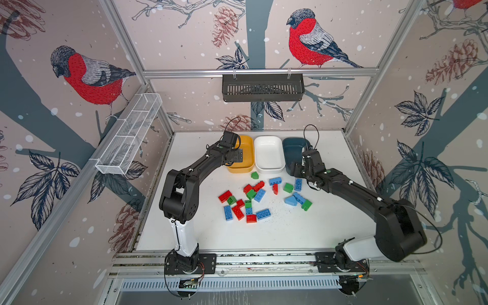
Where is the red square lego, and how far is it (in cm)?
(248, 187), 95.3 cm
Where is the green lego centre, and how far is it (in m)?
(251, 194), 0.917 m
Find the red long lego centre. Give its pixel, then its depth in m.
(261, 184), 0.952 m
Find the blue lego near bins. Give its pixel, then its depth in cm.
(272, 181), 97.1 cm
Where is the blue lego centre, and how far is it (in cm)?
(259, 197), 92.6 cm
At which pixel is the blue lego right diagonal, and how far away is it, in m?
(300, 198), 0.903 m
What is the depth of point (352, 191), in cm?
54.1
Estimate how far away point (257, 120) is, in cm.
122.6
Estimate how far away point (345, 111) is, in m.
1.172
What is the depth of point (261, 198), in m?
0.932
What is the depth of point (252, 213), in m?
0.864
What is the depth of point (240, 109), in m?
1.161
